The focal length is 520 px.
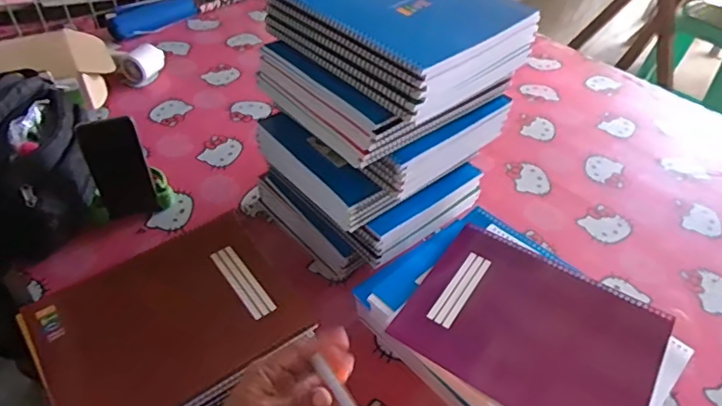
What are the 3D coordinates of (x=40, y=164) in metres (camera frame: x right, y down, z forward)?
(-0.433, -0.052, 0.701)

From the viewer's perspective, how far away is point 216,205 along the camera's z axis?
2.775ft

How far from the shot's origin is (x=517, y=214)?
0.849 m

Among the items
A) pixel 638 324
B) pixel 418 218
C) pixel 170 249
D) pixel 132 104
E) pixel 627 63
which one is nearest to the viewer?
pixel 638 324

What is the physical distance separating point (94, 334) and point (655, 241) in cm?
80.0

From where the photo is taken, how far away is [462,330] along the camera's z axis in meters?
0.557

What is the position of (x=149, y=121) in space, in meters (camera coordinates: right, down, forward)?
(-0.400, -0.153, 0.983)

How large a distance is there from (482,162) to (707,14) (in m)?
1.798

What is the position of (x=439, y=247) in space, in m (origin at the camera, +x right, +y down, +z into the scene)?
(0.097, 0.054, 0.641)

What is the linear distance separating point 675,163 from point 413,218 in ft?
1.922

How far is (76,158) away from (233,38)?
1.852ft

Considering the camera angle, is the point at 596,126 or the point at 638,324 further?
the point at 596,126

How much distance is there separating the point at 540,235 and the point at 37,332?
2.257 feet

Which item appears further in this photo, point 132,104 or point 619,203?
point 132,104

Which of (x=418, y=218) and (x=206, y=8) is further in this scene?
(x=206, y=8)

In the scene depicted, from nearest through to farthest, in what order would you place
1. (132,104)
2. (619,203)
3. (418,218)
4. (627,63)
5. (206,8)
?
(418,218), (619,203), (132,104), (206,8), (627,63)

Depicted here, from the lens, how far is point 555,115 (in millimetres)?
1052

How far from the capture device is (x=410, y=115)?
521mm

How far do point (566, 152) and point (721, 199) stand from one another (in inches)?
10.38

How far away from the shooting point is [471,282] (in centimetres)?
59.5

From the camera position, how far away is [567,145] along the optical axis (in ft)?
3.251

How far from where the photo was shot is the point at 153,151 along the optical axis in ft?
3.023

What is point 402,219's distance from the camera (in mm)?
674
